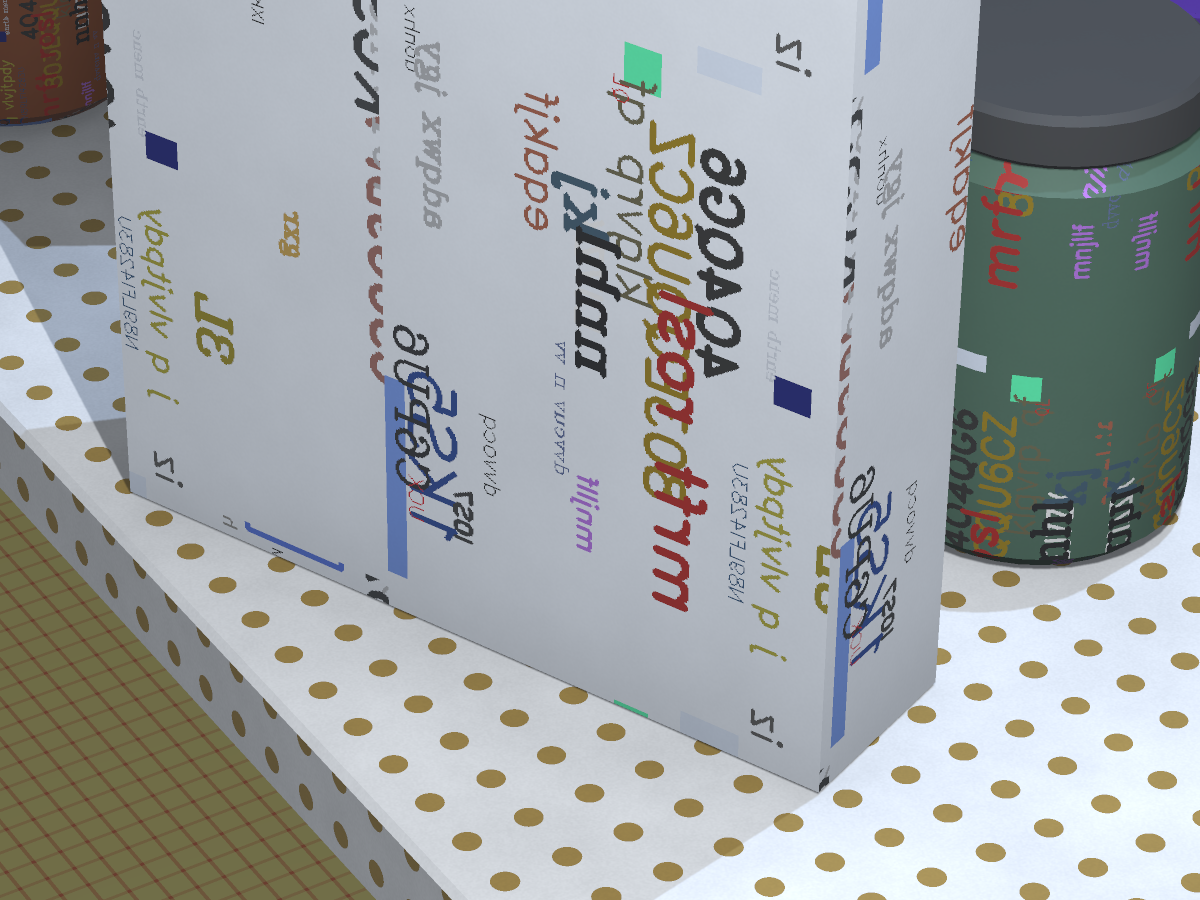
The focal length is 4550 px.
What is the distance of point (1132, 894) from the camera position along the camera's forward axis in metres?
1.066

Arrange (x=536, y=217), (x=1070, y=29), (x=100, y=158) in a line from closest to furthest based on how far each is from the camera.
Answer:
(x=536, y=217), (x=1070, y=29), (x=100, y=158)

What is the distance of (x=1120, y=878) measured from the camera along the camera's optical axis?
107.1 cm

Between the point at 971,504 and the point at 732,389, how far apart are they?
0.133 meters

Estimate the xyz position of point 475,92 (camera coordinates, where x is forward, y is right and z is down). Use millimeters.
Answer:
(1051, -29, -83)

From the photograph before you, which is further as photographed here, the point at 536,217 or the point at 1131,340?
the point at 1131,340

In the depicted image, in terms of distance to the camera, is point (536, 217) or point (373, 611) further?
point (373, 611)

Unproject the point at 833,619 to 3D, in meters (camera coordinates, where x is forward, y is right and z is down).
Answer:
(1.068, 0.055, 0.040)

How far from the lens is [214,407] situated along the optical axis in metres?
1.159

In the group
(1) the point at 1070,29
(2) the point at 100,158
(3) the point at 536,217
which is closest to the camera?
(3) the point at 536,217

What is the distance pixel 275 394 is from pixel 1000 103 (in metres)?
0.196

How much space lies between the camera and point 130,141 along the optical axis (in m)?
1.130

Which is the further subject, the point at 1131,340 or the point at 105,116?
the point at 105,116

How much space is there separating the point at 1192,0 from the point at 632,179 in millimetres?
424

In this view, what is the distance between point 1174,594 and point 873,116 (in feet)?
0.716

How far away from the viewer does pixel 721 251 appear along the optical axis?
1029 millimetres

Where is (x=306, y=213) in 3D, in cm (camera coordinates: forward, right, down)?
(110.5, -7.1, -5.7)

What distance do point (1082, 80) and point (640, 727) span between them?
0.192 metres

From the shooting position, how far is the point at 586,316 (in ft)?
3.493

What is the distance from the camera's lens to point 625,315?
1.057m

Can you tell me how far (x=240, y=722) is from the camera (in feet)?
3.760

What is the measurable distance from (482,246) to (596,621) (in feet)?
0.333

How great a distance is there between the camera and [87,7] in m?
1.332
